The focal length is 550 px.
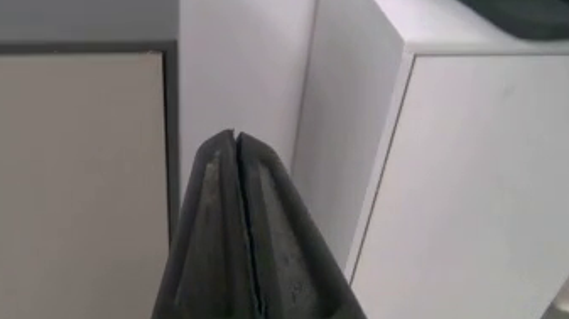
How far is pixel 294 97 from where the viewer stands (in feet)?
2.541

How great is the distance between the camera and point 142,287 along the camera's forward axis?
57.5 centimetres

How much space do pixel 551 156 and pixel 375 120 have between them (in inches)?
6.28

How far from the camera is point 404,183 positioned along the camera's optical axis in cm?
53.4

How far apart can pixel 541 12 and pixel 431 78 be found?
9.6 cm

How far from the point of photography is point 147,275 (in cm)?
56.4

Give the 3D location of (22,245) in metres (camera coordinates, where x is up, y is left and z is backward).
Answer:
(-0.084, 0.254, -0.515)

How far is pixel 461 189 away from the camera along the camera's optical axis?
550 mm

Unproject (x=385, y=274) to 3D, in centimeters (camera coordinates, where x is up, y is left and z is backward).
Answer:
(-12.0, -10.2, -61.5)

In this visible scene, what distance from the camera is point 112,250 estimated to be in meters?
0.534

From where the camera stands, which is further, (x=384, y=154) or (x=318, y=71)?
(x=318, y=71)

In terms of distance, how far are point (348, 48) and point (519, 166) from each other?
18.9 centimetres

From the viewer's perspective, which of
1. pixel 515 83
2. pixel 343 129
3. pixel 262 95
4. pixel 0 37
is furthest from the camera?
pixel 262 95

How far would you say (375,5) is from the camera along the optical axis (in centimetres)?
50.4

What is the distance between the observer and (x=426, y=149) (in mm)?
512

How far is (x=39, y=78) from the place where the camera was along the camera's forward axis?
410 mm

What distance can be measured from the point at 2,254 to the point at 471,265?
480mm

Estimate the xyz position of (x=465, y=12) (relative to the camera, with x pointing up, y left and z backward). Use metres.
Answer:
(0.120, -0.144, -0.496)

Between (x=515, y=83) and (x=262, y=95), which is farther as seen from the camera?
(x=262, y=95)

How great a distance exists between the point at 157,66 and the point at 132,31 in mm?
34

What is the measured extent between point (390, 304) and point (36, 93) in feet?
1.453

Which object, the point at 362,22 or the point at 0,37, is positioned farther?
the point at 362,22

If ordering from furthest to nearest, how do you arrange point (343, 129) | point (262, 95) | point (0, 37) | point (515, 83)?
point (262, 95) > point (343, 129) > point (515, 83) > point (0, 37)
